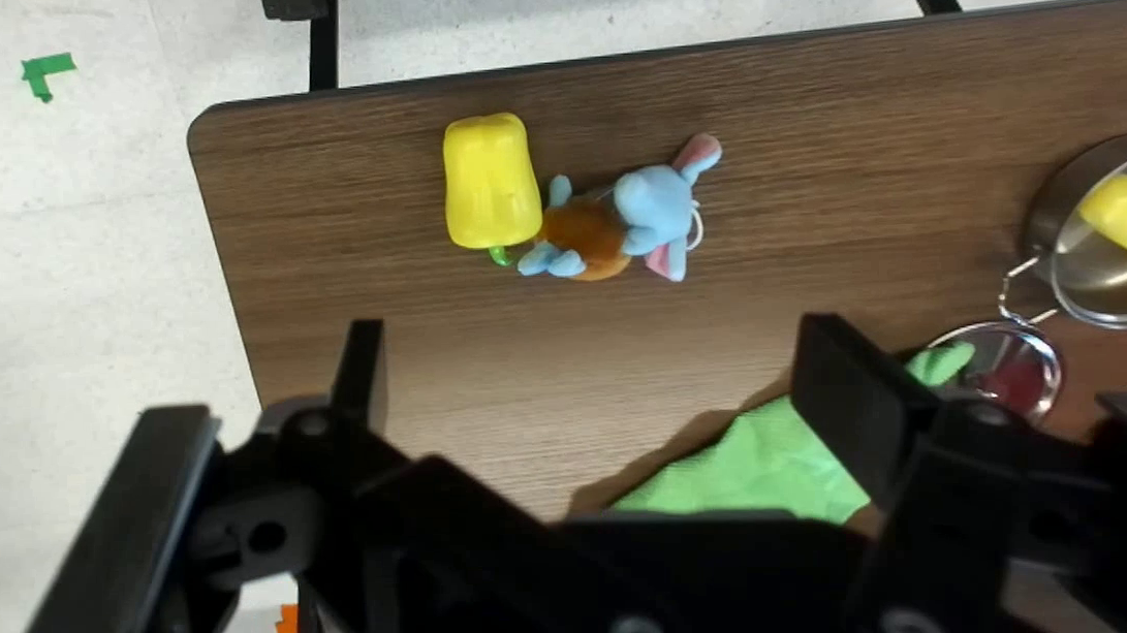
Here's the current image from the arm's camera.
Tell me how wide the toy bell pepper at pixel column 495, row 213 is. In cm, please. 3.7 centimeters.
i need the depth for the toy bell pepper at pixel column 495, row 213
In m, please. 0.300 meters.
